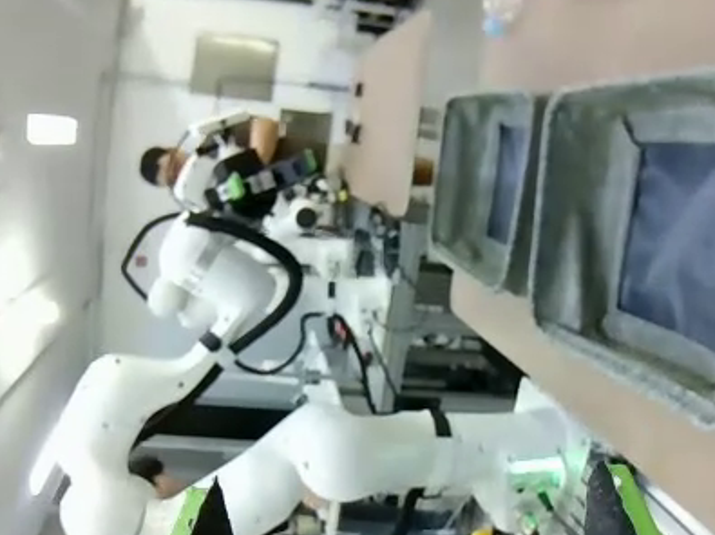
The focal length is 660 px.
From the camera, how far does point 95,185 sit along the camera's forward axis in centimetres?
541.1

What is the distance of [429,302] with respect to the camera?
205.3 cm

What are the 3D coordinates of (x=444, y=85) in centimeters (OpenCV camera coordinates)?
(25.5, -54.2, 191.3)

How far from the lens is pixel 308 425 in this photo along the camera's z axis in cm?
86.5

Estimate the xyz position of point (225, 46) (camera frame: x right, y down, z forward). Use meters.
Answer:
(-1.220, -2.062, 5.844)

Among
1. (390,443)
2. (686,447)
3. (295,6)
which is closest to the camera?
(686,447)

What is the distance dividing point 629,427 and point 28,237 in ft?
13.466

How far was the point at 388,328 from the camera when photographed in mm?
1997

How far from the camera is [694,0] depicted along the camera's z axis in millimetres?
490

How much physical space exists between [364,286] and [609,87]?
1588mm

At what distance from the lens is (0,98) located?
325.2 centimetres

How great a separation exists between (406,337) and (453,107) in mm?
1192

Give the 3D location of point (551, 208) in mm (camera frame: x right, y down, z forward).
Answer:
(175, -55, 584)

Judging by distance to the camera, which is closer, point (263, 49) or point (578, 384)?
point (578, 384)

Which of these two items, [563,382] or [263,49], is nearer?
[563,382]

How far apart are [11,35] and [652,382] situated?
386.4 centimetres

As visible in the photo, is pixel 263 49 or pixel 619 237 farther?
pixel 263 49

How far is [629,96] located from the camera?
0.492 meters

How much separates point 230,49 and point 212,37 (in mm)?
210

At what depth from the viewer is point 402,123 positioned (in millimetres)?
2014

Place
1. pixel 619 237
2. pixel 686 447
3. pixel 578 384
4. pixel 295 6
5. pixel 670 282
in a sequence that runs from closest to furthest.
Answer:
pixel 686 447 → pixel 670 282 → pixel 619 237 → pixel 578 384 → pixel 295 6

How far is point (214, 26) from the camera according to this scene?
578.3cm

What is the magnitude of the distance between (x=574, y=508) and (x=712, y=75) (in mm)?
663
